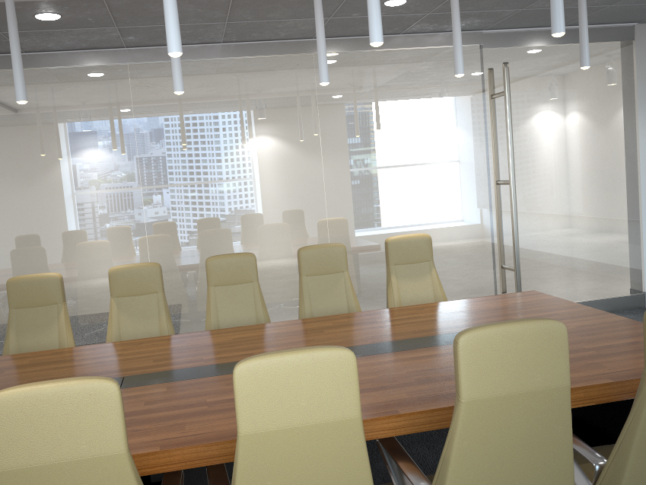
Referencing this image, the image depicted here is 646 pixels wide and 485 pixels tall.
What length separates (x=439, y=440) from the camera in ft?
16.3

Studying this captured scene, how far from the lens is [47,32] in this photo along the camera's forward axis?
240 inches

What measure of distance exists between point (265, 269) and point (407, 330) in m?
3.17

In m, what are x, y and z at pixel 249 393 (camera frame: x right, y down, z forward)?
(-0.25, 0.51, 2.29)

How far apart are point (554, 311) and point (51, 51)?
548cm

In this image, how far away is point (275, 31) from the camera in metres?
6.90

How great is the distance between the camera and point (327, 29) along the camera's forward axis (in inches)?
276

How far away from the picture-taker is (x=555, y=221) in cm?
824

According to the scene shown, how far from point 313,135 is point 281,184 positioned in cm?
66

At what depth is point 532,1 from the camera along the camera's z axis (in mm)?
6595

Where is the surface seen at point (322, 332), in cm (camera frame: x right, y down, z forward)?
(-1, 64, 479)

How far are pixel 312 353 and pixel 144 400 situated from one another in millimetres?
1599

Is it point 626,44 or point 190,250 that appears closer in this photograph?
point 190,250

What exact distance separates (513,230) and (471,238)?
0.49 metres

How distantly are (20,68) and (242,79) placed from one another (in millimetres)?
3290

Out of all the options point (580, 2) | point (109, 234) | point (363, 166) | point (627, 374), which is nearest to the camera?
point (627, 374)

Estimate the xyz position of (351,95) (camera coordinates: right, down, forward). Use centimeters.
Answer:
(32, -165, 759)

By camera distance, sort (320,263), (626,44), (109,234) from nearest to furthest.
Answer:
(320,263), (109,234), (626,44)

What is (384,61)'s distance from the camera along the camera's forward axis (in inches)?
301

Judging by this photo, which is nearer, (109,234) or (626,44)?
(109,234)

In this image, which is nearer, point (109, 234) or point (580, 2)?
point (580, 2)

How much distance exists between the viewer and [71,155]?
7.06m

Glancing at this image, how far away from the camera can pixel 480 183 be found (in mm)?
7976
